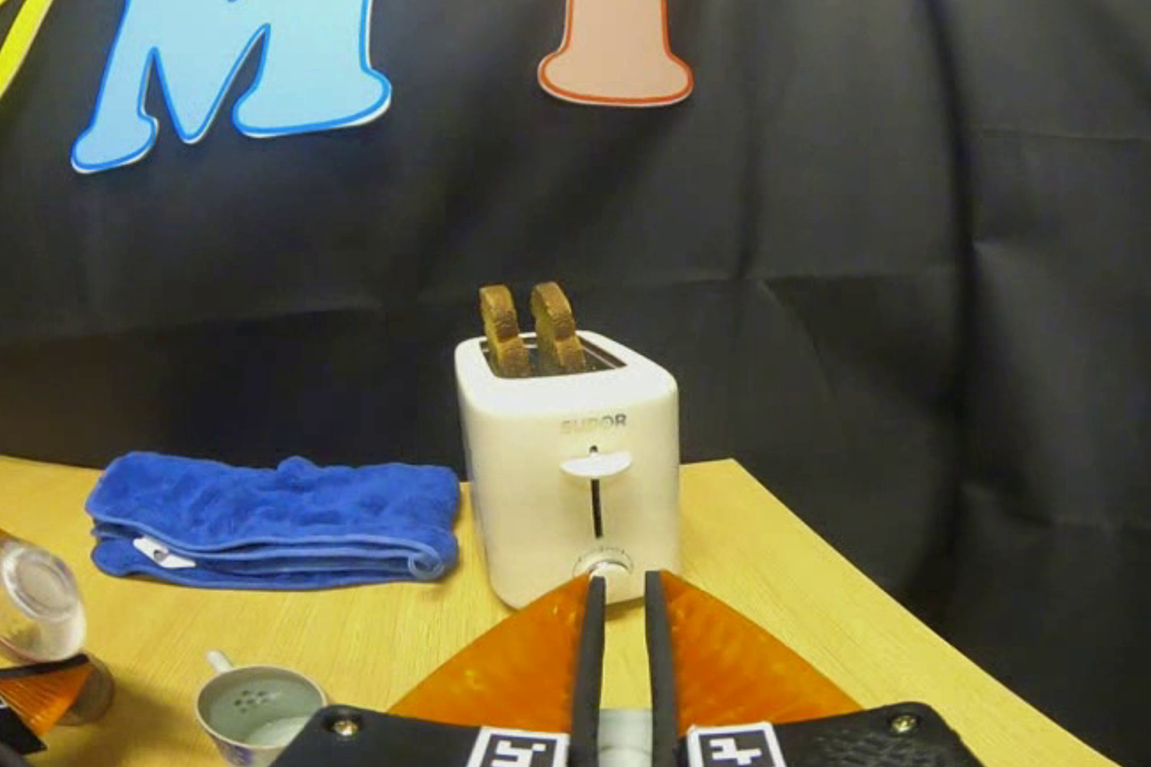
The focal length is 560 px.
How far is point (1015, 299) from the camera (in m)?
0.393
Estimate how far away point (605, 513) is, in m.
0.301
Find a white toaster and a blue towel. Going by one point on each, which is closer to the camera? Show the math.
White toaster: at (571, 433), depth ≈ 28.7 cm
Blue towel: at (297, 527), depth ≈ 34.4 cm
Comparison: 28.7 < 34.4
Closer: white toaster
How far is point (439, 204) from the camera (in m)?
0.464
